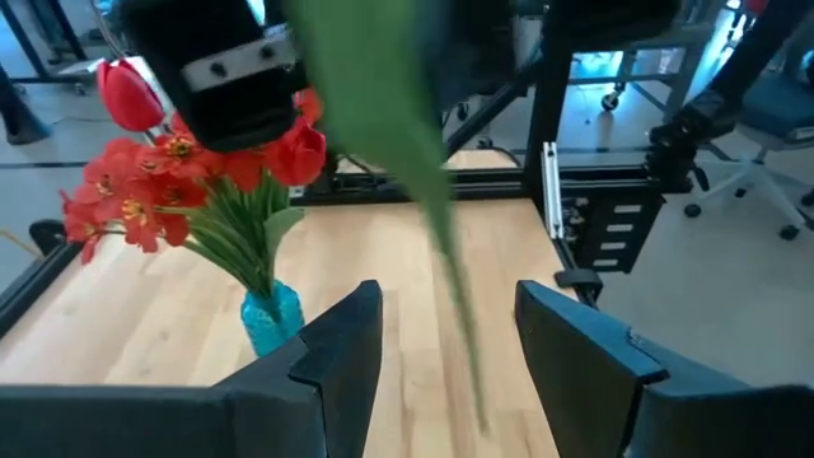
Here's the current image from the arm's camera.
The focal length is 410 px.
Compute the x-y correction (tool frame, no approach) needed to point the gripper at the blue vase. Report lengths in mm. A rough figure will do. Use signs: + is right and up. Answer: (-142, -163)
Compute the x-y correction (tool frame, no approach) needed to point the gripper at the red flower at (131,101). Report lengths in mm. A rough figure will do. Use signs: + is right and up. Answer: (-194, 45)
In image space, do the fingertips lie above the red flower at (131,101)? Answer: no
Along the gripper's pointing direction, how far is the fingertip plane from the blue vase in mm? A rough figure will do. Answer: 234
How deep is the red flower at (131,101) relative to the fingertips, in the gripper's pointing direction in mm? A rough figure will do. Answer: 184
